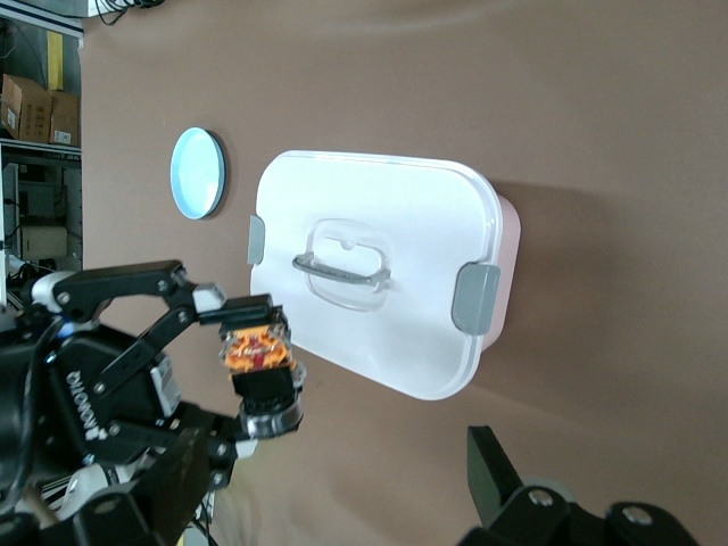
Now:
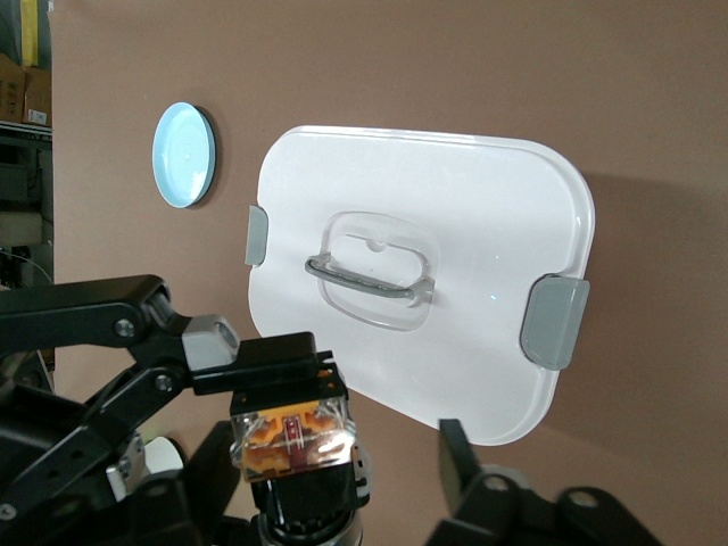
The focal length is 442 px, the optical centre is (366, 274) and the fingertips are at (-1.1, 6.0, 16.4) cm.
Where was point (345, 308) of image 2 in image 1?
[325, 296]
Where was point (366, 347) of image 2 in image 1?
[341, 326]
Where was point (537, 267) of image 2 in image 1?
[461, 258]
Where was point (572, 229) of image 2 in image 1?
[483, 228]
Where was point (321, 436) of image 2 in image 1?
[270, 348]
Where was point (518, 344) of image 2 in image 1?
[450, 317]
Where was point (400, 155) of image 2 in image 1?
[362, 173]
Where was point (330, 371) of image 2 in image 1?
[278, 314]
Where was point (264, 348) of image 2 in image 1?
[241, 300]
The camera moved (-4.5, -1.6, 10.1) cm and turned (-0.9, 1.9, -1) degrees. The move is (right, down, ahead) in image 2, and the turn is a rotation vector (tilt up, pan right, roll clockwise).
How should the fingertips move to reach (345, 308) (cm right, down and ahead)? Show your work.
Match in image 1: (325, 296)
Lens distortion: small
Without the rotation = (325, 296) rotated by (0.9, -1.9, 1) degrees = (310, 288)
Shift in x = 310 - 345 = -35 px
Pixels from centre = 310 - 366 = -56 px
Depth = (focal length · move right - pixels from centre · move ahead) / shift = (442 · (-4.5) - (-56) · 10.1) / (-35) = (-1989 - (-565.6)) / (-35) = -1423.4 / (-35) = 40.7 cm
Right of the camera = (x - centre x) · depth / focal length = (345 - 366) · 40.7 / 442 = -1.9 cm
Down from the camera = (y - centre y) · depth / focal length = (308 - 274) · 40.7 / 442 = 3.1 cm
Offset = (right, down, depth) - fingertips = (-1.9, 3.1, 40.7) - (-1.1, 6.0, 16.4) = (-0.8, -2.9, 24.3) cm
Between the fingers? no
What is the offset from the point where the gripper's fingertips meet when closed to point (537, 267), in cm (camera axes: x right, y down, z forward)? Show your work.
Match in image 1: (461, 258)
Lens distortion: small
Without the rotation = (461, 258) rotated by (0.9, -1.9, 1) degrees = (446, 253)
Shift in x = 446 - 537 = -91 px
Pixels from centre = 446 - 366 = 80 px
Depth = (focal length · move right - pixels from centre · move ahead) / shift = (442 · (-4.5) - 80 · 10.1) / (-91) = (-1989 - 808) / (-91) = -2797 / (-91) = 30.7 cm
Right of the camera = (x - centre x) · depth / focal length = (537 - 366) · 30.7 / 442 = 11.9 cm
Down from the camera = (y - centre y) · depth / focal length = (267 - 274) · 30.7 / 442 = -0.5 cm
Offset = (right, down, depth) - fingertips = (11.9, -0.5, 30.7) - (-1.1, 6.0, 16.4) = (13.0, -6.5, 14.3) cm
Between the fingers? no
